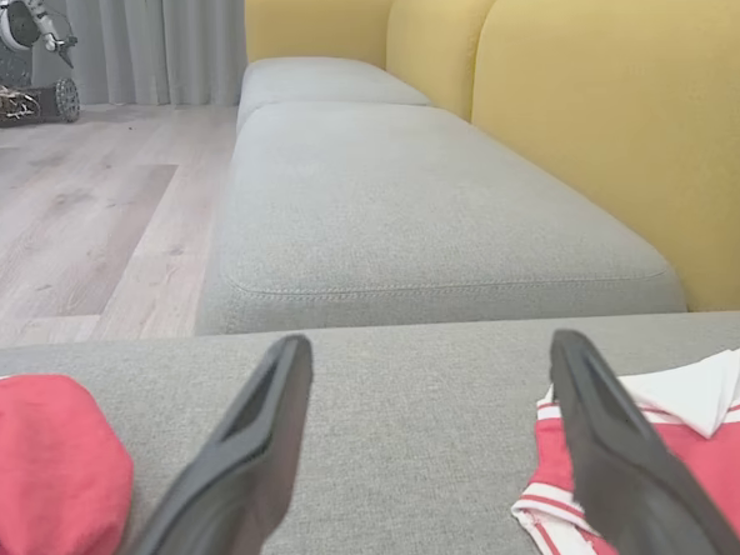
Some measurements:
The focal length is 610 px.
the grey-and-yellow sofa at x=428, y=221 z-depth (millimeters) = 726
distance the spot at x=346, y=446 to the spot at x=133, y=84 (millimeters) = 3661
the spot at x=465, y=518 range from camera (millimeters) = 279
